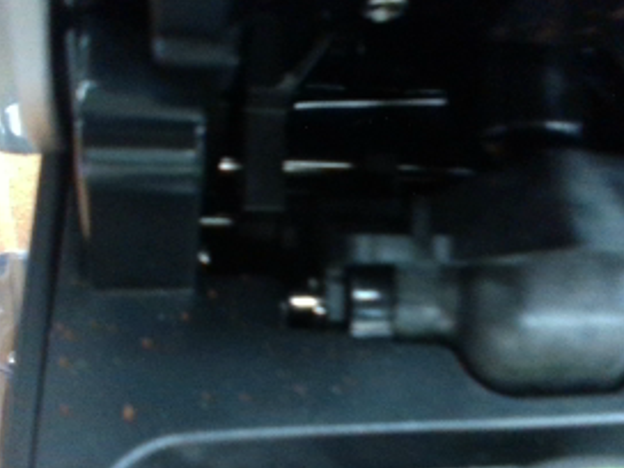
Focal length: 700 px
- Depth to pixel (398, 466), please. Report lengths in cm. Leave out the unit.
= 8.0
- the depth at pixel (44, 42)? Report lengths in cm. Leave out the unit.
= 6.5
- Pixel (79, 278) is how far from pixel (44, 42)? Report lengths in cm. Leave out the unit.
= 2.6
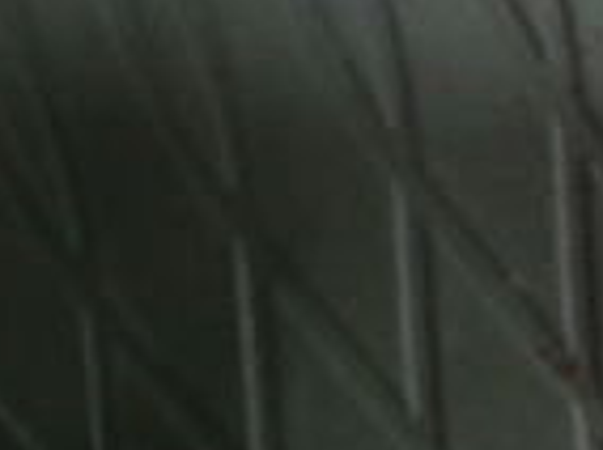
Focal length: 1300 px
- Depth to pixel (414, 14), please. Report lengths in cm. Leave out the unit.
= 7.8
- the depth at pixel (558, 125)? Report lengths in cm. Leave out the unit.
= 7.8
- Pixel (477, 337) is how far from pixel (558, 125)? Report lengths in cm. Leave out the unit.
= 1.3
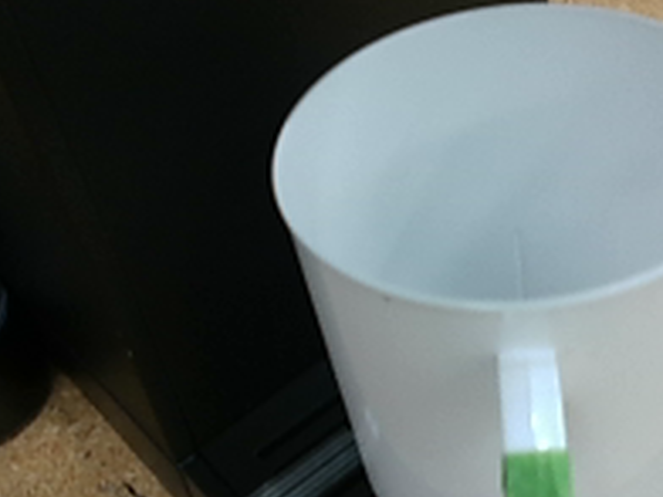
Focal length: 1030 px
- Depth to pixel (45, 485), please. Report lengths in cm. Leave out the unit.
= 26.4
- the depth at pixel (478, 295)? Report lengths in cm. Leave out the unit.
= 21.2
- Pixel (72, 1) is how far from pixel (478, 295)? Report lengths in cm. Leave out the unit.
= 9.8
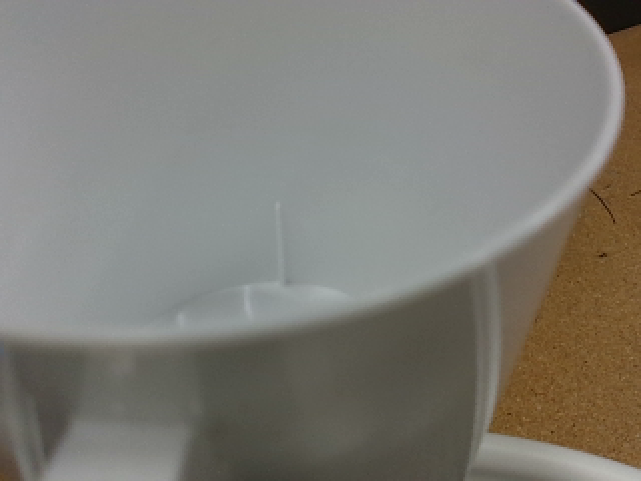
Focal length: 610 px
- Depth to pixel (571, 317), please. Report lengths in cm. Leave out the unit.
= 47.7
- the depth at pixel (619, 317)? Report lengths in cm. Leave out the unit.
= 47.4
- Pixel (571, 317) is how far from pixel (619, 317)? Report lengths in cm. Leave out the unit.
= 3.5
